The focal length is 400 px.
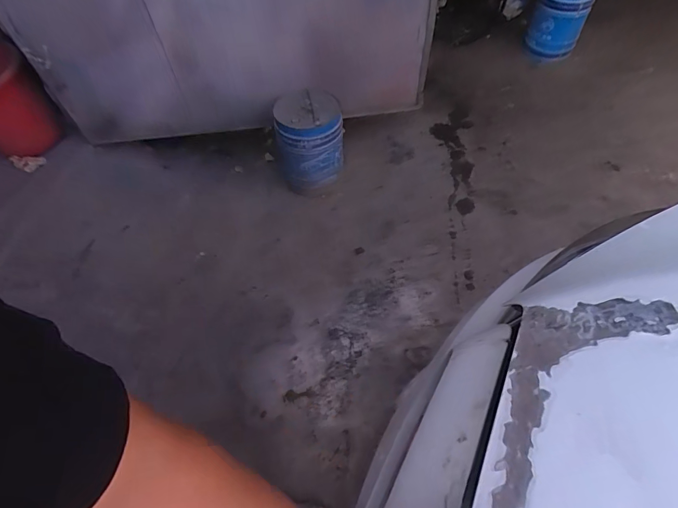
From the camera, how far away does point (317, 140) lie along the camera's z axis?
1499 mm

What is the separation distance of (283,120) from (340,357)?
0.876 meters

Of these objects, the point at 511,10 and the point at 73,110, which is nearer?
the point at 73,110

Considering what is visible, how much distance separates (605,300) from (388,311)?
989mm

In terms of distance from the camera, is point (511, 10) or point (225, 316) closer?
point (225, 316)

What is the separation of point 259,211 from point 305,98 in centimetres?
49.1

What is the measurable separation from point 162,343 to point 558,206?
64.38 inches

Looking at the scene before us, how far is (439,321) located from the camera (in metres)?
1.406

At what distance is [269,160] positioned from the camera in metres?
1.854

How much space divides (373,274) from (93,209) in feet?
3.710

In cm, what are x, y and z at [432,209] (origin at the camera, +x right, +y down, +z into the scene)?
(39.2, -18.9, 167.0)

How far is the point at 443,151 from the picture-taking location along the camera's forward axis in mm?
1837

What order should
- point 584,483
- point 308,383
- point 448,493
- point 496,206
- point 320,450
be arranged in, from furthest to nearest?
point 496,206 → point 308,383 → point 320,450 → point 448,493 → point 584,483

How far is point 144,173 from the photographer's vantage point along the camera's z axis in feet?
5.836

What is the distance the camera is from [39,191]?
1.665 metres

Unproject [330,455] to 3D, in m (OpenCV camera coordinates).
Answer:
(-0.025, 0.588, 1.156)

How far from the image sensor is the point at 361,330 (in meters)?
1.379

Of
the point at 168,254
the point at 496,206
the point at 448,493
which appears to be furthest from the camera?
the point at 496,206

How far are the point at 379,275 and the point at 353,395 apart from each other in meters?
0.451

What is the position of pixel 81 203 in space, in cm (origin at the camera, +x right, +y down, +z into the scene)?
(-103.6, -20.2, 159.7)

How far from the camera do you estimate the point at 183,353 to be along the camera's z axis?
1.312 m

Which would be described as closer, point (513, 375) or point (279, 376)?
point (513, 375)

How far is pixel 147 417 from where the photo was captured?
286 mm
